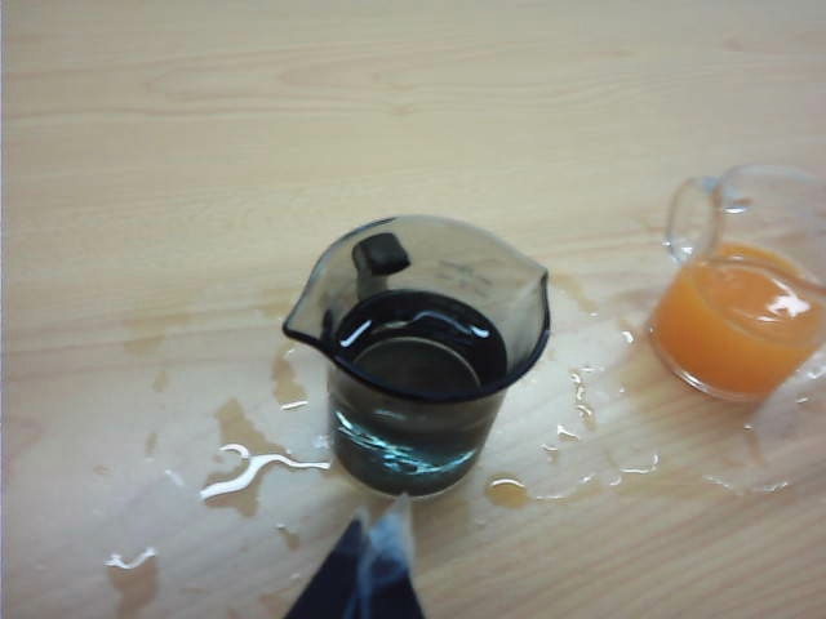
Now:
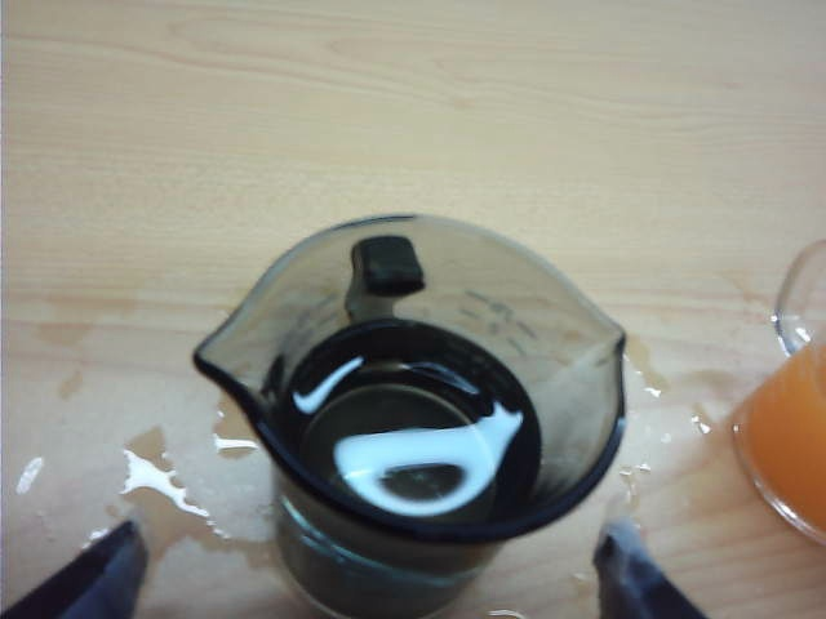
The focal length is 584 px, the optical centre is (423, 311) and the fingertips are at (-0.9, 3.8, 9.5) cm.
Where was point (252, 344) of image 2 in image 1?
[312, 316]
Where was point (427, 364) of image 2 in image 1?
[420, 318]
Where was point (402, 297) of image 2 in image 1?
[394, 274]
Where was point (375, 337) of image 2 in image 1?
[381, 305]
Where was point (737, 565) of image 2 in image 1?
[660, 421]
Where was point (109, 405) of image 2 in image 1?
[193, 390]
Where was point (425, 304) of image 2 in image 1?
[411, 277]
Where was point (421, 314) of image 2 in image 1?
[409, 283]
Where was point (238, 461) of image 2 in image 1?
[296, 412]
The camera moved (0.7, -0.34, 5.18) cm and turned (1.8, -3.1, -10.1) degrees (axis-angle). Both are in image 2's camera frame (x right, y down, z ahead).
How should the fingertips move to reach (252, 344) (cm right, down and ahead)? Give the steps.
Same point in image 1: (312, 316)
Lens distortion: small
Without the rotation = (312, 316) rotated by (-1.8, 3.1, 10.1) degrees = (343, 318)
Shift in x = 343 − 252 = 91 px
Pixels from centre = 343 − 423 = -80 px
Depth = (focal length × move right − pixels from centre × move ahead) ÷ shift = (584 × 0.7 − (-80) × 5.18) ÷ 91 = (408.8 − (-414.4)) ÷ 91 = 823.2 ÷ 91 = 9.0 cm
Right of the camera = (x − centre x) × depth ÷ focal length = (252 − 423) × 9.0 ÷ 584 = -2.6 cm
Down from the camera = (y − centre y) × depth ÷ focal length = (344 − 311) × 9.0 ÷ 584 = 0.5 cm
Offset = (right, down, depth) − fingertips = (-2.6, 0.5, 9.0) − (-0.9, 3.8, 9.5) = (-1.7, -3.3, -0.5) cm
If I closed now, would that point be between the fingertips? no
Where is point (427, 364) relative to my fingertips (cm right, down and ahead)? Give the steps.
Same point in image 1: (420, 318)
Lens distortion: small
Without the rotation = (420, 318) rotated by (-1.8, 3.1, 10.1) degrees = (449, 338)
Shift in y = 338 − 364 = -26 px
Pixels from centre = 338 − 311 = 27 px
Depth = (focal length × move down − pixels from centre × move ahead) ÷ shift = (584 × (-0.34) − 27 × 5.18) ÷ (-26) = (-198.56 − 139.86) ÷ (-26) = -338.42 ÷ (-26) = 13.0 cm
Right of the camera = (x − centre x) × depth ÷ focal length = (427 − 423) × 13.0 ÷ 584 = 0.1 cm
Down from the camera = (y − centre y) × depth ÷ focal length = (364 − 311) × 13.0 ÷ 584 = 1.2 cm
Offset = (right, down, depth) − fingertips = (0.1, 1.2, 13.0) − (-0.9, 3.8, 9.5) = (1.0, -2.6, 3.5) cm
If I closed now, would that point be between the fingertips? no
